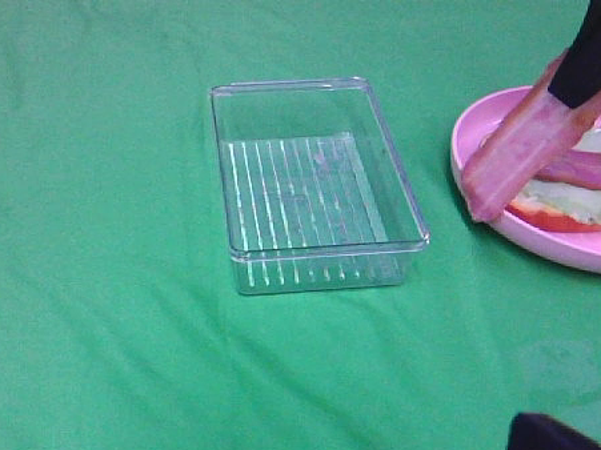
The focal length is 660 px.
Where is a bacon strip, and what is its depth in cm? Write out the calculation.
Location: (541, 127)
Edges: (509, 113), (559, 155)
Apparent span = sqrt((559 - 509)^2 + (155 - 113)^2) = 65 px
Real span: about 4.4 cm
Depth = focal length * real span / apparent span = 660 * 4.4 / 65 = 44.7 cm
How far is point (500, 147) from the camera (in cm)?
46.5
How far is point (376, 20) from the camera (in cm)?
70.2
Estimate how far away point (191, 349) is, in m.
0.430
